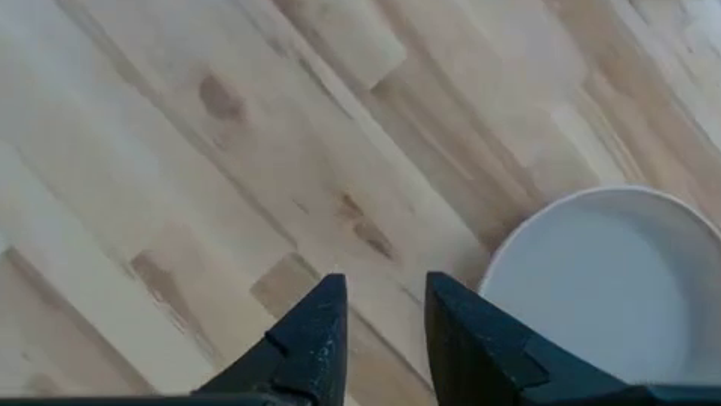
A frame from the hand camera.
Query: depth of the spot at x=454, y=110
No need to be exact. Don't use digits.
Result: Thirty-two centimetres
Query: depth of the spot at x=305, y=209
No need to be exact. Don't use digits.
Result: Thirty-one centimetres
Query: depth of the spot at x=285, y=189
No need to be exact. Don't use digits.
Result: Thirty-one centimetres
